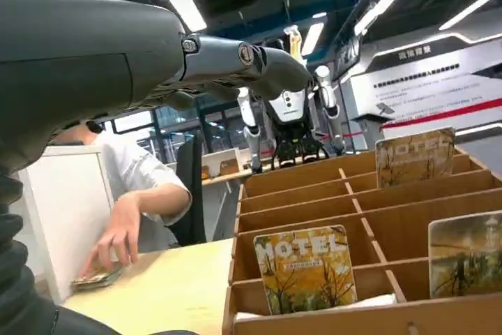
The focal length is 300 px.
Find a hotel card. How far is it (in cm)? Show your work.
Position in the image: (305, 268)
Opposite edges: (261, 277), (351, 262)
Span in the image = √((351 - 261)² + (277 - 262)²) = 91 px
Actual span ≈ 5.2 cm
Distance = focal length × actual span / span in the image = 300 × 5.2 / 91 = 17.1 cm
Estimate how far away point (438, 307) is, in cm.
13.6
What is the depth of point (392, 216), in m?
0.207
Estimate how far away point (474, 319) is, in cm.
13.3
